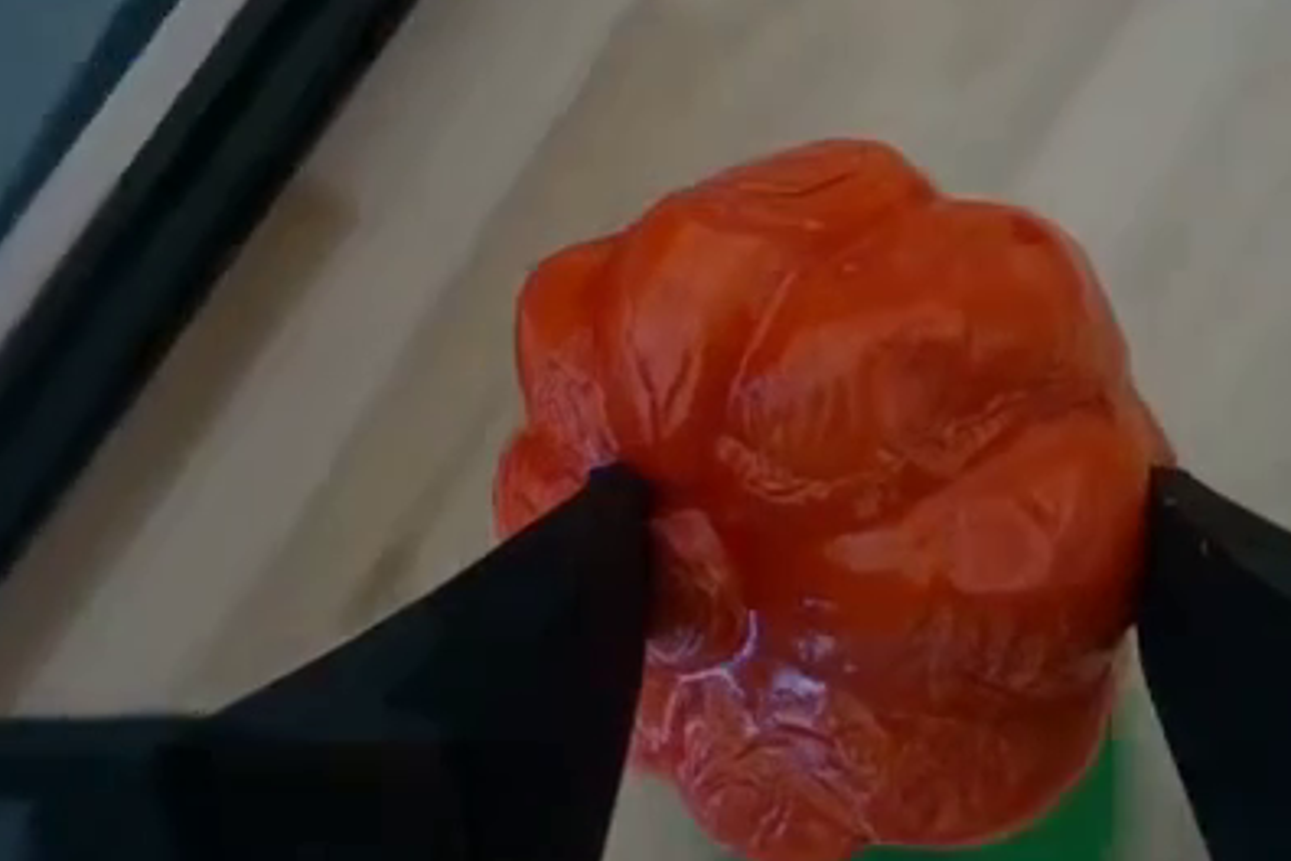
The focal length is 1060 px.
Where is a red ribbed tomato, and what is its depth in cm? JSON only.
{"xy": [832, 484], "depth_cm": 9.5}
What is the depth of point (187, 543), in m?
0.22
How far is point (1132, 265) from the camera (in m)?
0.23
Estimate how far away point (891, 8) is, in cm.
23.0
